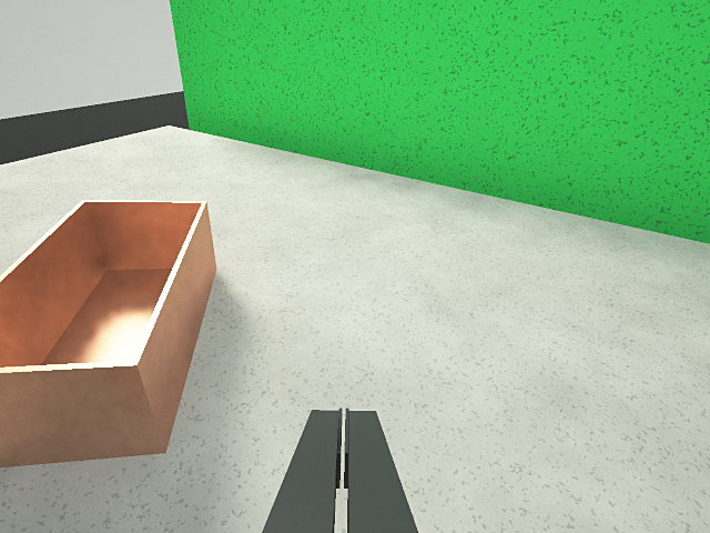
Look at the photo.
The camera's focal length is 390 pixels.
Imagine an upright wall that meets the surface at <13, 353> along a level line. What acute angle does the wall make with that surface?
0 deg
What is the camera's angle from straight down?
57 deg
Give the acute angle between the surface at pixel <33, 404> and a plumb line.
0 deg
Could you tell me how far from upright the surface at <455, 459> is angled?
90 deg
